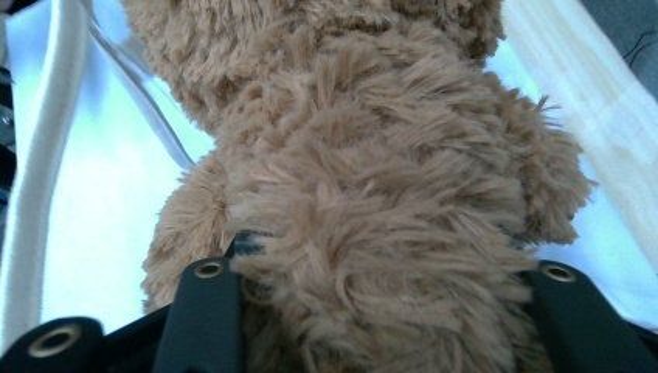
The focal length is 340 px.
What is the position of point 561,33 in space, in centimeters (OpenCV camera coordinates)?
(21.2, -14.0, 30.6)

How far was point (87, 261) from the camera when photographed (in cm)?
31.6

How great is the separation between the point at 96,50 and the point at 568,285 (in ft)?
1.57

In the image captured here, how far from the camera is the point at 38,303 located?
313 mm

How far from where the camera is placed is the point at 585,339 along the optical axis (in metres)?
0.05

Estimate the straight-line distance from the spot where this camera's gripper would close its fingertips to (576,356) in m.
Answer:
0.07

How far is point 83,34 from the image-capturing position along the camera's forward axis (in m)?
0.39

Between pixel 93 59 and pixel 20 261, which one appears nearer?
pixel 20 261

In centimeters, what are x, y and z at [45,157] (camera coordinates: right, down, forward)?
(-30.0, -3.1, 35.5)

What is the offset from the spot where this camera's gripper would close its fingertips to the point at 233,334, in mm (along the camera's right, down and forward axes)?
(-24, 18, -57)

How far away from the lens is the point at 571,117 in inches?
11.02

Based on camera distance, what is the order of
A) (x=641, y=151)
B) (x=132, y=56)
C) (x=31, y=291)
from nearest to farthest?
(x=641, y=151) < (x=31, y=291) < (x=132, y=56)

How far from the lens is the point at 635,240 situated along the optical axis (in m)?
0.24

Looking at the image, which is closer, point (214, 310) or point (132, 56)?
point (214, 310)

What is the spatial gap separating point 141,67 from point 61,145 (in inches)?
4.67

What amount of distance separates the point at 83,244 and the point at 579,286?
0.39 meters

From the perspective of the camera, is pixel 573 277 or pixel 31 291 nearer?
pixel 573 277

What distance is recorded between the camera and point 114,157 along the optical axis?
0.34 m

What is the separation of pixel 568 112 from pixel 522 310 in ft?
0.93

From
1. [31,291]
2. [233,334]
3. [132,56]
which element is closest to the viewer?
[233,334]

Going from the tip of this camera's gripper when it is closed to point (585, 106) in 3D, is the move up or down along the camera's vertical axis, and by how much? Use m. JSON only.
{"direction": "up", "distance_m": 0.074}

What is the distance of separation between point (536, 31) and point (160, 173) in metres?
0.38

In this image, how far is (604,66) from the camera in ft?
0.97

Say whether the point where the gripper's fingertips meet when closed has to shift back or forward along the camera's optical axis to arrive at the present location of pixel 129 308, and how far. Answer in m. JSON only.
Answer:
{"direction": "forward", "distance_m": 0.184}

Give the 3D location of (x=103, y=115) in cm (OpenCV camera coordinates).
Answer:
(-24.2, -7.6, 35.9)

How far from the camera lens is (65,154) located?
0.35m

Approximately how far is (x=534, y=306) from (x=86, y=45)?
0.49 m
